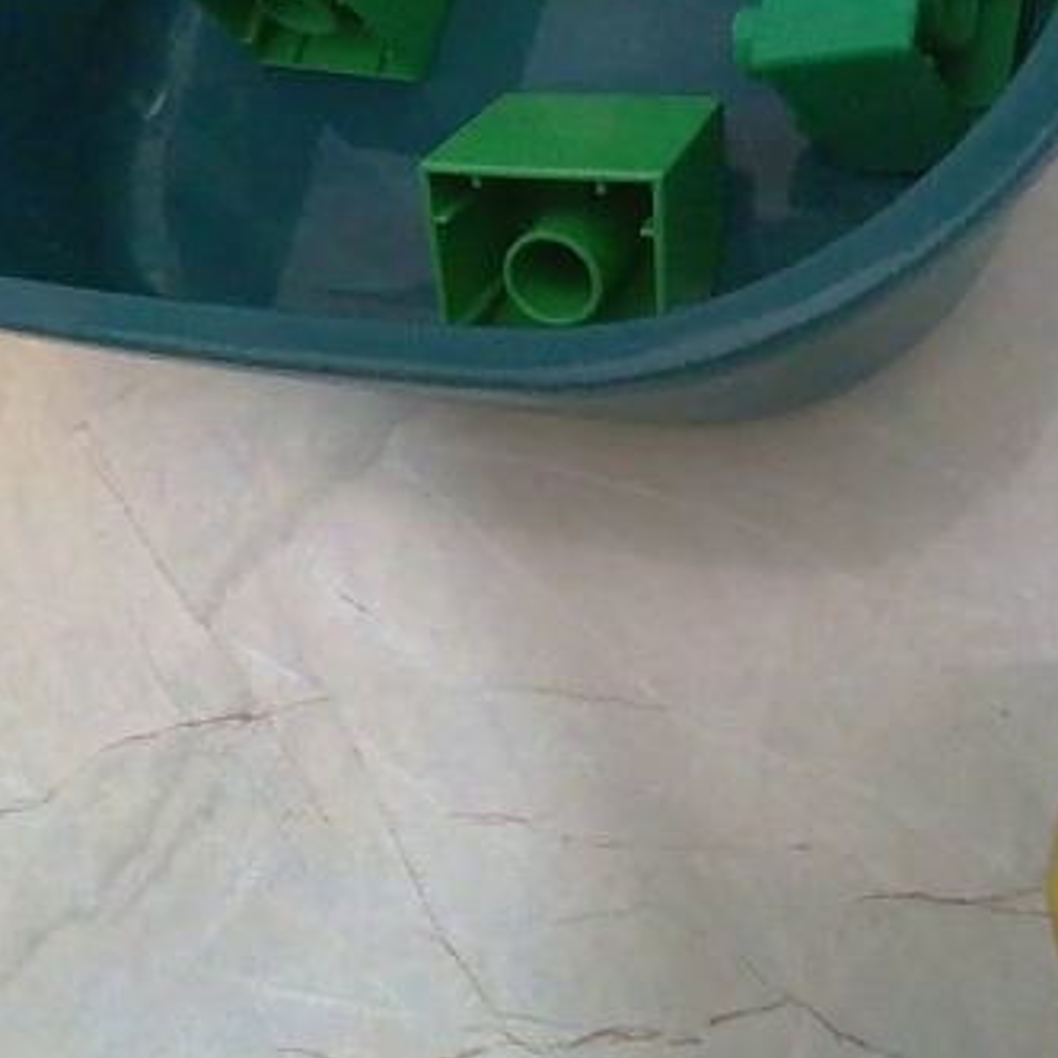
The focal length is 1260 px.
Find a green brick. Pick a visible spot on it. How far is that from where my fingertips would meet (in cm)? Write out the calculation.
Where the fingertips would meet: pixel (486, 846), depth ~ 9.3 cm
Green brick: pixel (578, 208), depth ~ 15.8 cm
Forward = object depth - fingertip depth = 15.8 - 9.3 = 6.5 cm
Right of the fingertips ~ 1.3 cm
Down from the fingertips ~ -5.6 cm
Straight-line distance = sqrt(forward**2 + right**2 + down**2) = sqrt(6.5**2 + 1.3**2 + (-5.6)**2) = 8.7 cm
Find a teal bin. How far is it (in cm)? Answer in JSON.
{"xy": [17, 138], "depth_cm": 19.7}
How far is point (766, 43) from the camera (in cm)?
14.2
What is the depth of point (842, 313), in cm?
10.0
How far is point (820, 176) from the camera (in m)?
0.167
